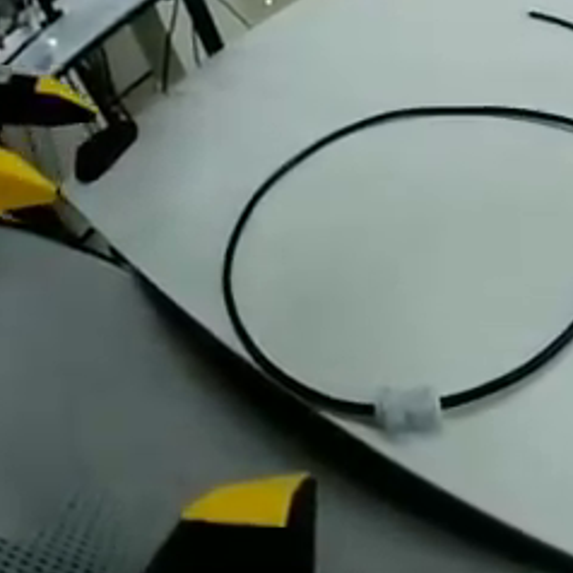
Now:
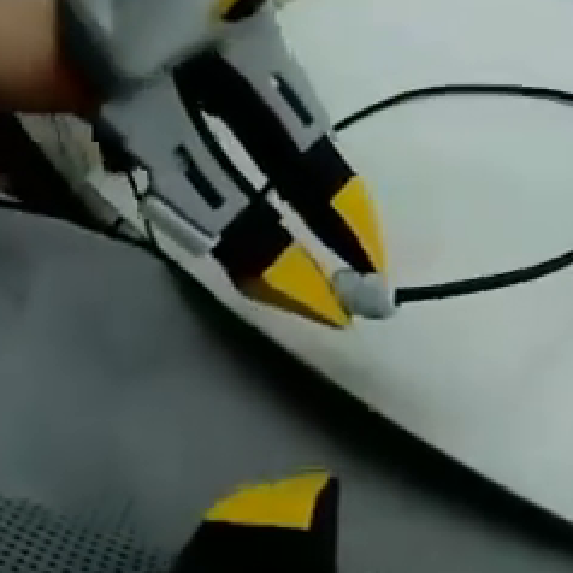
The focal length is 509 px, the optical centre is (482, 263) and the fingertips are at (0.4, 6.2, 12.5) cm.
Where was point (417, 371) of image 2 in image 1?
[392, 391]
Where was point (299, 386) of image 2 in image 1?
[271, 404]
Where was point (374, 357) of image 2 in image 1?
[348, 376]
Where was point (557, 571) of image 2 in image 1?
out of view
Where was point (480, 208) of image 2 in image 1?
[458, 229]
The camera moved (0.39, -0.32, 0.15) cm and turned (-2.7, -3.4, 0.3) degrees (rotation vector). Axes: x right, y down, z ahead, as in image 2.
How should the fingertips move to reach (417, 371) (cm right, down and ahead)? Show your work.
In image 1: (392, 391)
Lens distortion: small
With the camera's turn undone = (392, 391) rotated by (2.7, 3.4, -0.3) degrees = (424, 365)
Parallax in x = 424 - 417 = 7 px, too small to triangulate
Depth by eye ≈ 26.8 cm
Right of the camera = (x - centre x) · depth / focal length = (417 - 482) · 26.8 / 509 = -3.4 cm
Down from the camera = (y - centre y) · depth / focal length = (371 - 263) · 26.8 / 509 = 5.7 cm
Offset = (right, down, depth) - fingertips = (-3.4, 5.7, 26.8) - (0.4, 6.2, 12.5) = (-3.8, -0.5, 14.3) cm
If I closed now, would that point be between the fingertips? no
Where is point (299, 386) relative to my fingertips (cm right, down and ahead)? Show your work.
In image 1: (271, 404)
Lens distortion: too large to triangulate
Depth by eye ≈ 29.4 cm
Right of the camera ≈ -11.3 cm
Down from the camera ≈ 7.6 cm
Offset = (right, down, depth) - fingertips = (-11.3, 7.6, 29.4) - (0.4, 6.2, 12.5) = (-11.7, 1.4, 16.9) cm
If I closed now, would that point be between the fingertips? no
